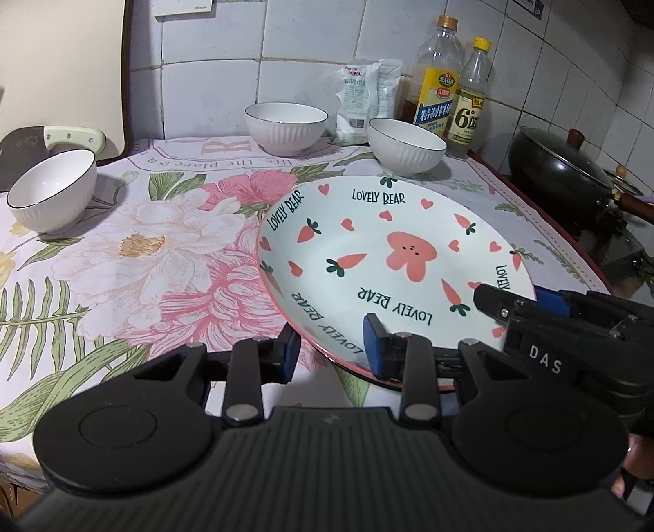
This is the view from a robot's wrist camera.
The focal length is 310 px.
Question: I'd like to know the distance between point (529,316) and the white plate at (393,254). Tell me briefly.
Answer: Straight line: 4.5 inches.

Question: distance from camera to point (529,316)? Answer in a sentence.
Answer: Point (529,316) sits about 5.4 inches away.

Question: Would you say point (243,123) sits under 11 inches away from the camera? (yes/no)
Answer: no

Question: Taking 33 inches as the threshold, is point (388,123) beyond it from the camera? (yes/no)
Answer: no

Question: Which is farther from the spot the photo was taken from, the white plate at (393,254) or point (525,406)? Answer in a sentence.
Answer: The white plate at (393,254) is further.

